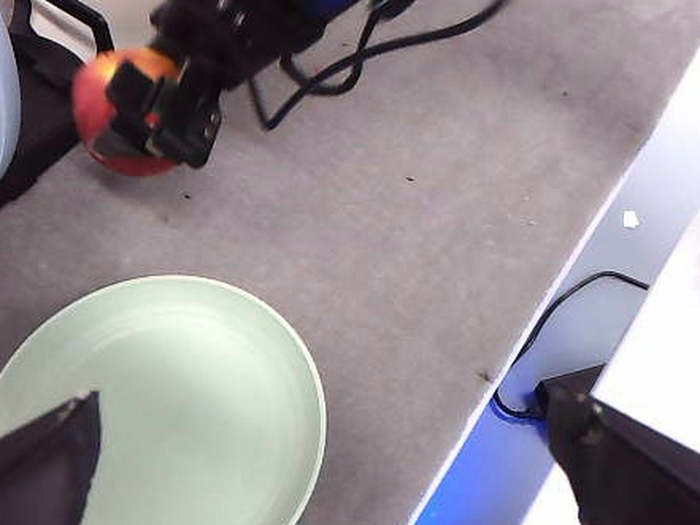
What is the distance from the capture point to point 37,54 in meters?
0.57

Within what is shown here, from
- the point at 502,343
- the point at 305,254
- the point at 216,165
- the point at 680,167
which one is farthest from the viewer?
the point at 680,167

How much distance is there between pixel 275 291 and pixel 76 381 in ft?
0.46

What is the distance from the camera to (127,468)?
42.8 centimetres

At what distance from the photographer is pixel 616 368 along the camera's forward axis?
0.47 meters

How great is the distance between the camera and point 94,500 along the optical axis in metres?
0.42

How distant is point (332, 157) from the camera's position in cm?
56.3

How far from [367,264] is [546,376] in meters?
0.92

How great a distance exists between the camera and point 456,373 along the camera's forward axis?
0.47 meters

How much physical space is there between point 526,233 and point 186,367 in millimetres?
260

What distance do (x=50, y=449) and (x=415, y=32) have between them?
59.0 cm

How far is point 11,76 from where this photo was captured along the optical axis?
0.43 meters

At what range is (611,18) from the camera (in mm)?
657

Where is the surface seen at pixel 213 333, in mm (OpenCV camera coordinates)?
(-90, 47, 471)

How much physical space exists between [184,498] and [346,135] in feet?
0.99

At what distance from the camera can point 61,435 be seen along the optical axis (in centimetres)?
10.9

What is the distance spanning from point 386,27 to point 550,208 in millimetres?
226

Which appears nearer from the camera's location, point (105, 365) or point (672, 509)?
point (672, 509)

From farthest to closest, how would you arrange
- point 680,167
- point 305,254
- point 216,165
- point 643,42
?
point 680,167 > point 643,42 > point 216,165 > point 305,254

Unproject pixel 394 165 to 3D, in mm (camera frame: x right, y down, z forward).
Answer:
(35, -75, 562)

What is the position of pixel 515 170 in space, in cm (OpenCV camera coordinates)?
(12.8, -7.1, 56.3)

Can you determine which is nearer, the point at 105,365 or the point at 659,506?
the point at 659,506
